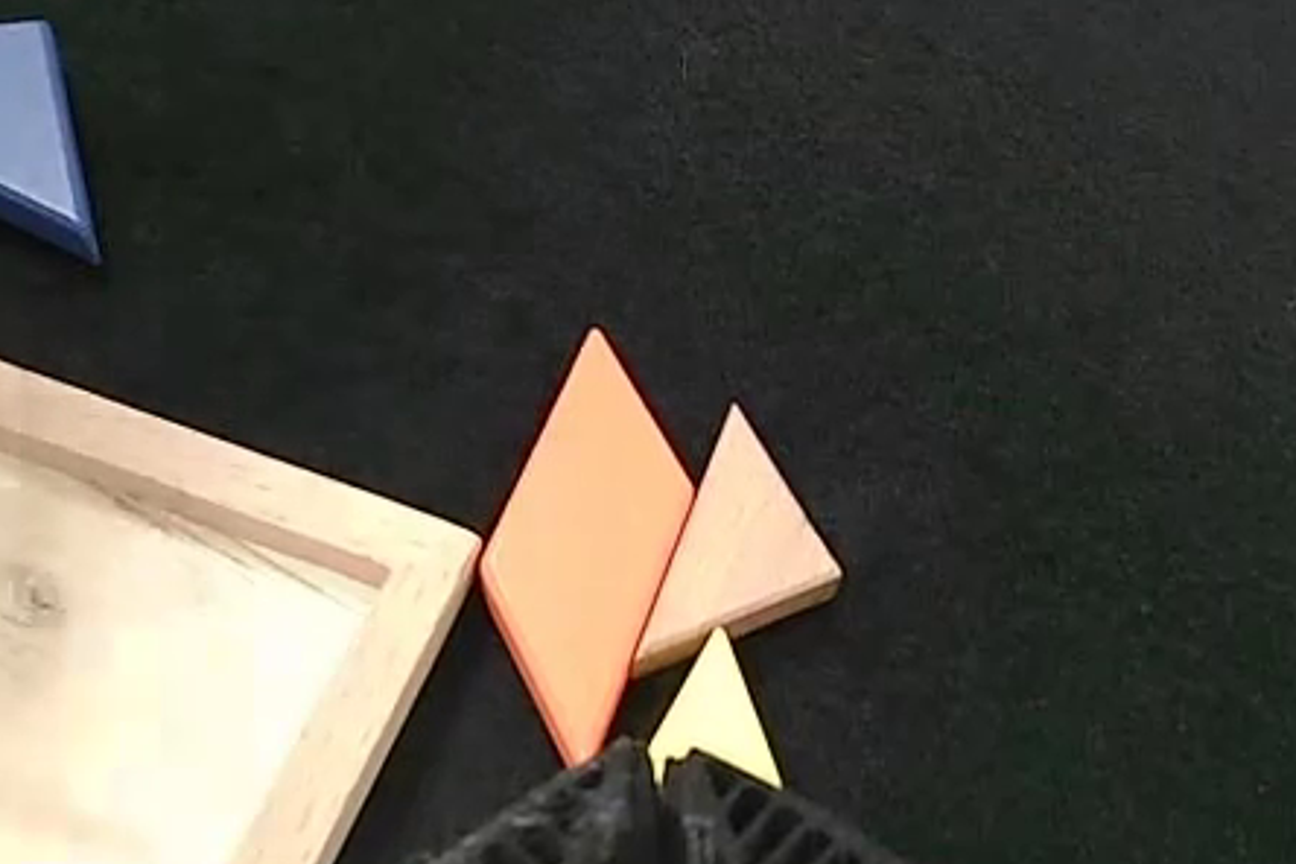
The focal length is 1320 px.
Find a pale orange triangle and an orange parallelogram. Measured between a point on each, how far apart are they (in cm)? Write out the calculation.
Pale orange triangle: pixel (739, 558), depth ≈ 18.9 cm
Orange parallelogram: pixel (585, 547), depth ≈ 18.7 cm
Gap in the image plane ≈ 2.2 cm
Depth gap = 18.9 - 18.7 = 0.2 cm
Straight-line distance = √(gap in the image plane² + depth gap²) = √(2.2² + 0.2²) = 2.2 cm
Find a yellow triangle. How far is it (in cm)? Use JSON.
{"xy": [710, 713], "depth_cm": 17.7}
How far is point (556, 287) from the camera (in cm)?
21.5
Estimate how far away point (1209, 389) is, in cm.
23.2
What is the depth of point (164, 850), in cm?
16.2
